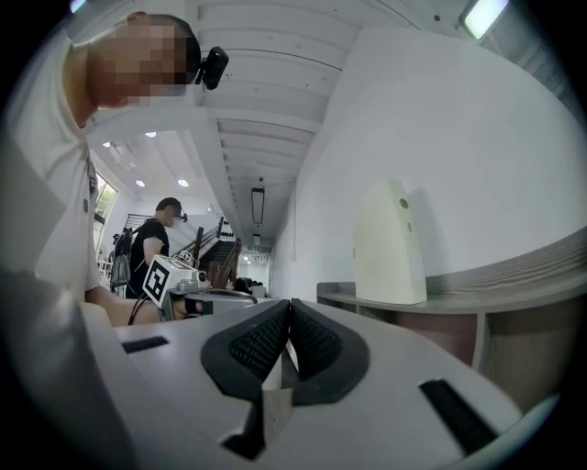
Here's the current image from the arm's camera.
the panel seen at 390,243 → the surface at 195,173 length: 741.5 cm
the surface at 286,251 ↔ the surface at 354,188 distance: 184.5 cm
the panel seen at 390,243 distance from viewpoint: 30.2 cm
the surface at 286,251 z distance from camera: 236.4 cm
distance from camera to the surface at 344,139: 76.4 cm
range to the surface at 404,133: 34.0 cm
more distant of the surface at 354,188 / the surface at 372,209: The surface at 354,188
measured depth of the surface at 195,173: 532.7 cm
